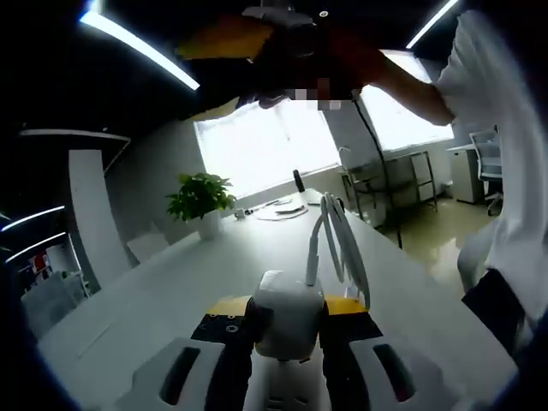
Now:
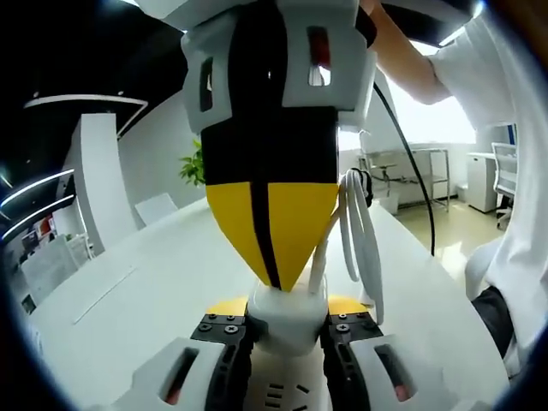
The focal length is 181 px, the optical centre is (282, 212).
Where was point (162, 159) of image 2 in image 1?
[149, 196]
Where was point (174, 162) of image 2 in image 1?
[161, 198]
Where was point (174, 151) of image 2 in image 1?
[160, 188]
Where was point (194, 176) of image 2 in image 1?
[182, 212]
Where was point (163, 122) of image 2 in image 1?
[148, 159]
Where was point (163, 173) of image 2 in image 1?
[151, 210]
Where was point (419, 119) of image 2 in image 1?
[396, 126]
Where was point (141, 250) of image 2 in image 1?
[138, 287]
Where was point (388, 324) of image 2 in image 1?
hidden
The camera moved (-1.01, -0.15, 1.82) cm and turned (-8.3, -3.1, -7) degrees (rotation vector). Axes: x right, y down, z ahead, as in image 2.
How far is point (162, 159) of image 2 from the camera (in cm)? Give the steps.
Same point in image 1: (149, 196)
Lens distortion: too large to triangulate
Estimated depth ≈ 236.6 cm
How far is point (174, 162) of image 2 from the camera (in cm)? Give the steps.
Same point in image 1: (161, 198)
Lens distortion: too large to triangulate
Estimated depth ≈ 238.1 cm
